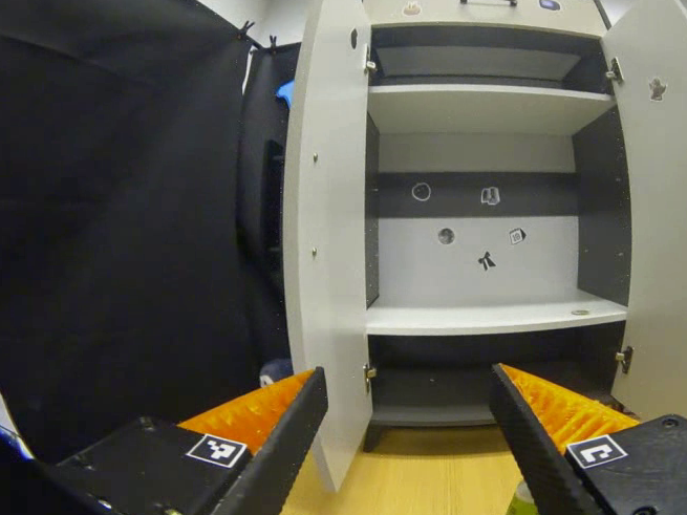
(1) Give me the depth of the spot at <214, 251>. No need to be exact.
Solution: 102 centimeters
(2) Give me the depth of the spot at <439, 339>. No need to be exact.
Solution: 70 centimeters
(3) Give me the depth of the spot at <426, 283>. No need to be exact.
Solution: 74 centimeters
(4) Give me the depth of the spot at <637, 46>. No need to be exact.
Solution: 26 centimeters
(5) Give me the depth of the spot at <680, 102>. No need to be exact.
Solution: 21 centimeters
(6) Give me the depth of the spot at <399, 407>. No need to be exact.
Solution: 54 centimeters
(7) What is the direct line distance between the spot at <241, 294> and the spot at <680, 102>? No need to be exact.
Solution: 127 centimeters
